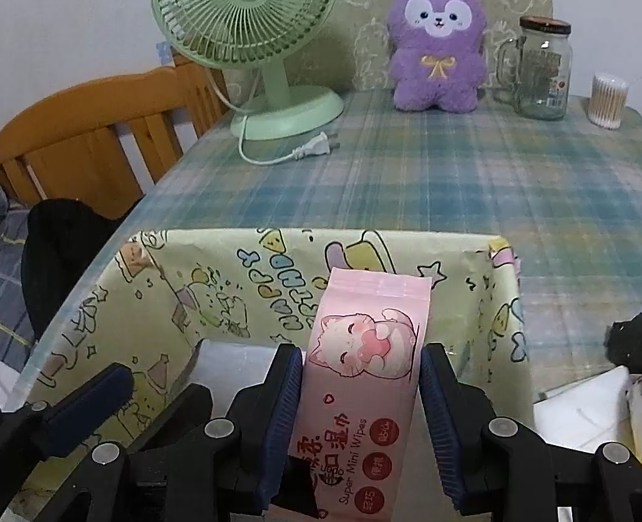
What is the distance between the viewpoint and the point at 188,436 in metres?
0.078

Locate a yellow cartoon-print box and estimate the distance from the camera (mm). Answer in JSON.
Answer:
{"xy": [214, 265], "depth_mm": 194}

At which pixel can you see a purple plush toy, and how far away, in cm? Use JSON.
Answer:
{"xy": [437, 40], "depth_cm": 42.5}

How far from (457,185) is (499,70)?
0.942ft

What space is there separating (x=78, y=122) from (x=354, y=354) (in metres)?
0.879

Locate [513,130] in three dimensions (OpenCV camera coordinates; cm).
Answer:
(24.0, -16.6, 42.4)

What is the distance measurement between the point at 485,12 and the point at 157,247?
55.7cm

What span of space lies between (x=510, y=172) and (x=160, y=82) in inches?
23.77

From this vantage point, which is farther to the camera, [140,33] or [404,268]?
[140,33]

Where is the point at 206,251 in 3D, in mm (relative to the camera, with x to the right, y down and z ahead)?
(-58, -4, 189)

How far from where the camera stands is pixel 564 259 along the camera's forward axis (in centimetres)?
25.7

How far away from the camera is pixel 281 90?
51.3 centimetres

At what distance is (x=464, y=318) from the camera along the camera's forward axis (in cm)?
17.5

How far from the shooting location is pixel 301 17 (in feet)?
1.242

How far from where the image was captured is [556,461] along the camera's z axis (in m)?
0.065

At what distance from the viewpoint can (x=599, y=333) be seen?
20.4cm

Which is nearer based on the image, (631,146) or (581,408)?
(581,408)

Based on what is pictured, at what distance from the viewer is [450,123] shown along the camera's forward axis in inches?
17.92

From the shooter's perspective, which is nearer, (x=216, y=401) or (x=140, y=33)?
(x=216, y=401)
